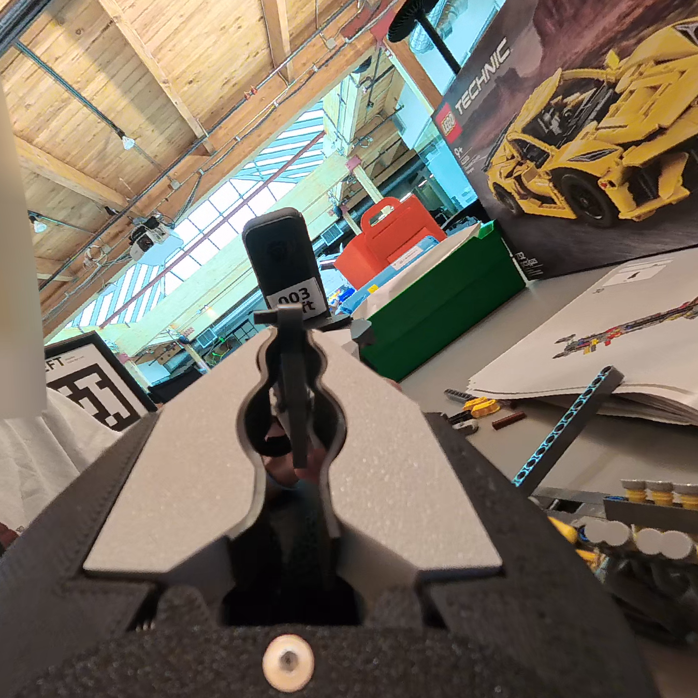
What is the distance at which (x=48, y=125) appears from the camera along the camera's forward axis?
11.040ft

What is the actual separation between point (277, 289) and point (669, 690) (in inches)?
10.77

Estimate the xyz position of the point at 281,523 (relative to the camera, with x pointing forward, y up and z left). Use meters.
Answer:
(0.370, -0.162, 0.064)

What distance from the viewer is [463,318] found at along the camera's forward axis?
2.037 feet

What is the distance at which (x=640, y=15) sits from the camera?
32.5 cm

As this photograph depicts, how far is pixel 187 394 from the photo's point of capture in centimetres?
9.6

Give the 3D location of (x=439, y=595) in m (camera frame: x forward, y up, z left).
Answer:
(0.060, -0.036, -0.013)

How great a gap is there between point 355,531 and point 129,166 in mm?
5548

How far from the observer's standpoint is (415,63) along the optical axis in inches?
203.78

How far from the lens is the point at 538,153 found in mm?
470

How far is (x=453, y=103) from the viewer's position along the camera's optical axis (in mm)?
541

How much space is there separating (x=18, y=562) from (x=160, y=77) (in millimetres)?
4550

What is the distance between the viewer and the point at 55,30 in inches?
110.35

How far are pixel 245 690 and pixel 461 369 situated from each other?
1.571ft

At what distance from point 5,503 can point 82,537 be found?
0.32 metres

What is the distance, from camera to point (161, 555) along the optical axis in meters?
0.06

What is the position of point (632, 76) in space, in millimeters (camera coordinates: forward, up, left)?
(351, 198, -204)
